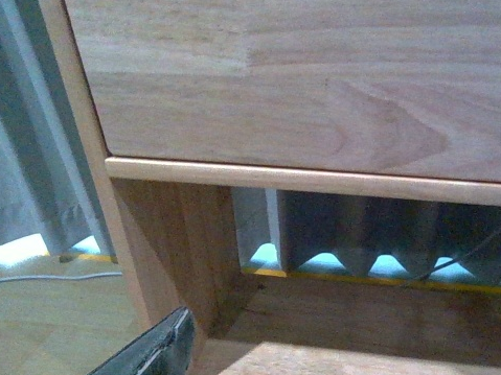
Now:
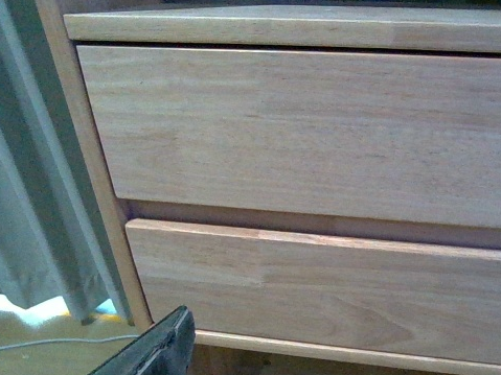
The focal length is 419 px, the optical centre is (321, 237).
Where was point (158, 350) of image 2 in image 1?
on the gripper
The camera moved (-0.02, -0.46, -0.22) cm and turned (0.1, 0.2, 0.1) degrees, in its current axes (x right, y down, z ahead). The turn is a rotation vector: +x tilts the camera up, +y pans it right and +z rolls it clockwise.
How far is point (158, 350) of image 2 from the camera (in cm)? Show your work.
Match in image 1: it moves with the camera, so can't triangulate
Depth ≈ 8.2 cm
